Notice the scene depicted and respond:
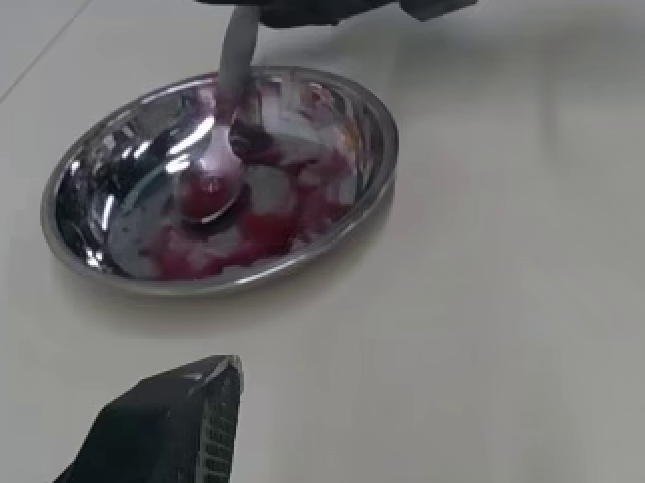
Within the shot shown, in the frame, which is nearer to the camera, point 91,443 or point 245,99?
point 91,443

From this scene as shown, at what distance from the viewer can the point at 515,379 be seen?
9.61 inches

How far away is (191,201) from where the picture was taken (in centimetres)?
33.2

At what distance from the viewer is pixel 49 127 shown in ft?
1.352

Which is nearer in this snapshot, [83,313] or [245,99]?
[83,313]

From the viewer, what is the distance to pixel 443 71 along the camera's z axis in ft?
1.255

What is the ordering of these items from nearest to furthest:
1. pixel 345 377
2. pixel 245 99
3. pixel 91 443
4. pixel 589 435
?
pixel 91 443
pixel 589 435
pixel 345 377
pixel 245 99

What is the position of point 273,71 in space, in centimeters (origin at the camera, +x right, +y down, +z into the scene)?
(-2.1, -7.2, 35.2)

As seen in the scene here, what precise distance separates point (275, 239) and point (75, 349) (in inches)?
3.27

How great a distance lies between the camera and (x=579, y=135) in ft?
1.082

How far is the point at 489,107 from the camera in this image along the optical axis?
35.5 centimetres

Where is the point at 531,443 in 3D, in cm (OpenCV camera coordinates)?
(6.1, 6.0, 22.6)

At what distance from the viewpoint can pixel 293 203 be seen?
320 millimetres

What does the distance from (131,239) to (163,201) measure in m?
0.024

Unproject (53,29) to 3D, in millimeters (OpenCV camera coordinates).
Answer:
(-159, -125, 497)

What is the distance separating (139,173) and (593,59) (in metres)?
0.212

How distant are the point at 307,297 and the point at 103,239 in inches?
3.45

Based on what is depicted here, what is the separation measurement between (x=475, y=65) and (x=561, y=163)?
8.4cm

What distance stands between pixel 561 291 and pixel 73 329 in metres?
0.178

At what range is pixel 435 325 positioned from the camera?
0.267 m

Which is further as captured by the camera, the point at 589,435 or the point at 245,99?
the point at 245,99

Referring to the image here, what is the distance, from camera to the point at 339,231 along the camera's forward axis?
0.281 metres

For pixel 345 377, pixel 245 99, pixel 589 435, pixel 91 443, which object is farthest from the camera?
pixel 245 99
